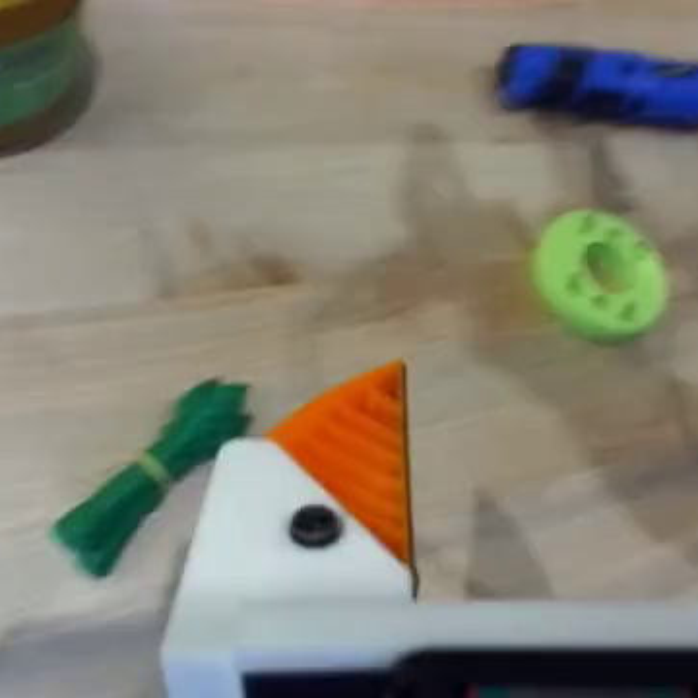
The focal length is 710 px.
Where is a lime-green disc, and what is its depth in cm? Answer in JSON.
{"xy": [600, 272], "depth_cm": 45.8}
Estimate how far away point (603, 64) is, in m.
0.494
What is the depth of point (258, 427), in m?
0.344
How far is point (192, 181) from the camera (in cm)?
38.4
